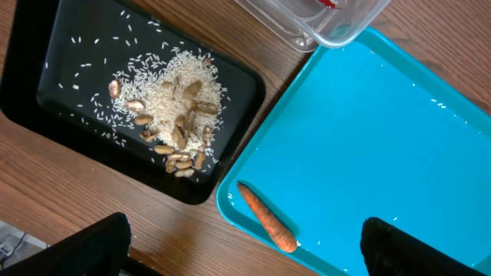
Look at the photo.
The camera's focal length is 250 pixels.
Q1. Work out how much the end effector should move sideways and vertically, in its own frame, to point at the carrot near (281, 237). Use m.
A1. Right 0.05 m / down 0.20 m.

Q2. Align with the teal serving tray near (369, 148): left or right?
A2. Right.

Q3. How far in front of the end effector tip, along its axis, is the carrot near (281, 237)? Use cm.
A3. 18 cm.

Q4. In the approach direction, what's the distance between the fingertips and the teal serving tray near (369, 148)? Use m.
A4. 0.22 m.

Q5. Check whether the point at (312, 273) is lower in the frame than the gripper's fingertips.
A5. Yes.

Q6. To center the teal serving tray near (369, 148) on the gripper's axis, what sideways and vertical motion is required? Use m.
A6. Right 0.16 m / down 0.08 m.

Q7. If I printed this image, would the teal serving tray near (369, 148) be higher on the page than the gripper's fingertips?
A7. Yes.

